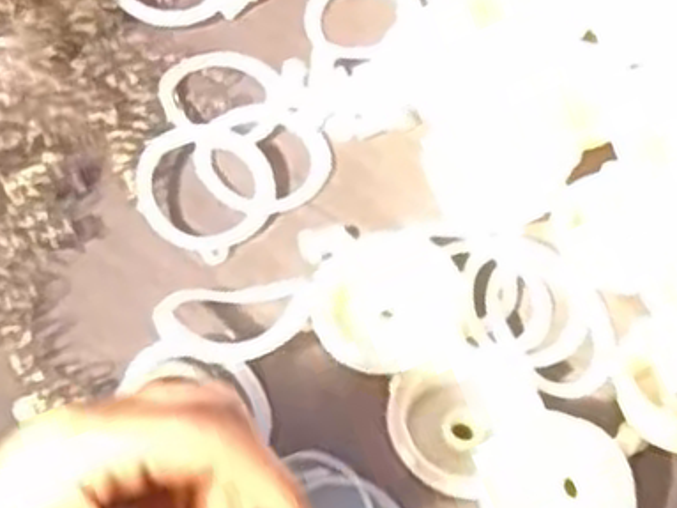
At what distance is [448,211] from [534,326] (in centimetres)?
6.2

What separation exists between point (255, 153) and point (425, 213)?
0.239ft

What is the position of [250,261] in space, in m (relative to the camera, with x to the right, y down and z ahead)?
(-0.034, 0.003, 0.467)

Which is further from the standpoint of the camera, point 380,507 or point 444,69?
point 444,69

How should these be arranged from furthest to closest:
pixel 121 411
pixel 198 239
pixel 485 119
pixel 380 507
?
pixel 485 119 > pixel 198 239 > pixel 380 507 > pixel 121 411

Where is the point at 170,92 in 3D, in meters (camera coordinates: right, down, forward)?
(-0.069, -0.067, 0.506)

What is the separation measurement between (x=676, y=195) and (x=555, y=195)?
49 mm

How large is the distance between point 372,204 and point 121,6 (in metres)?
0.141

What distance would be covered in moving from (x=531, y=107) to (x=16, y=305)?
0.226m

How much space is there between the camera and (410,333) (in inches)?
17.45

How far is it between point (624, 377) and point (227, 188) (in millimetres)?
169

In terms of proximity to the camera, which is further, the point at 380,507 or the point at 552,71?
the point at 552,71

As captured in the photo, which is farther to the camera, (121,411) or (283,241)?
(283,241)

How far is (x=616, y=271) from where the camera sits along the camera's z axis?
47.2 centimetres

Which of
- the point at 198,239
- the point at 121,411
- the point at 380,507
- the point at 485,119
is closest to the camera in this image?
the point at 121,411

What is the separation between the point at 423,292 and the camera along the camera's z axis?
0.454 m

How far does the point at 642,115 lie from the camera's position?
0.512 meters

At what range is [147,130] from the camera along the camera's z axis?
491mm

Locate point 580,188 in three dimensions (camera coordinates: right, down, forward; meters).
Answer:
(0.098, -0.026, 0.490)

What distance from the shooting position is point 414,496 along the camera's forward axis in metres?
0.415

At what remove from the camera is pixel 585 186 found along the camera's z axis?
0.491 meters

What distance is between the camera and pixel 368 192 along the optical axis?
490 millimetres

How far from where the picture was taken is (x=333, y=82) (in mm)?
519
